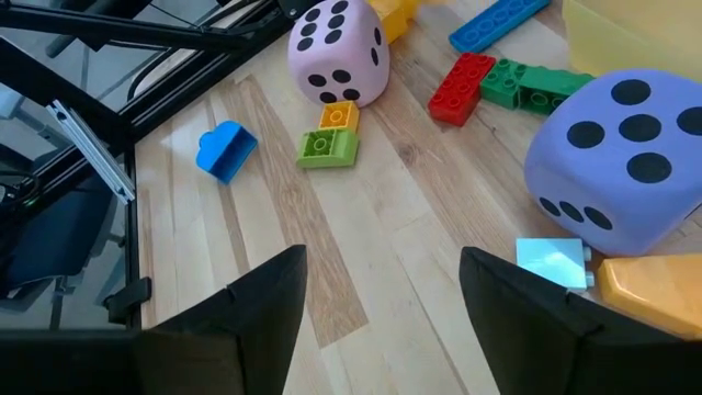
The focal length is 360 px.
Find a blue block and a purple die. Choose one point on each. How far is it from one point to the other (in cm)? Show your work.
Blue block: pixel (225, 148), depth ~ 38.9 cm
Purple die: pixel (625, 165), depth ~ 17.5 cm
Difference across the image ~ 27.7 cm
Depth difference = 38.9 - 17.5 = 21.4 cm
Straight-line distance = sqrt(difference across the image**2 + depth difference**2) = sqrt(27.7**2 + 21.4**2) = 35.0 cm
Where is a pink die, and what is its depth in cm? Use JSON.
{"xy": [337, 49], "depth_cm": 30.8}
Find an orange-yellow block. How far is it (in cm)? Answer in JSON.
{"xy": [647, 291], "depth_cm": 19.0}
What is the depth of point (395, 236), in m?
0.297
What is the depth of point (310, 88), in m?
0.348
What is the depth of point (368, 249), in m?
0.302
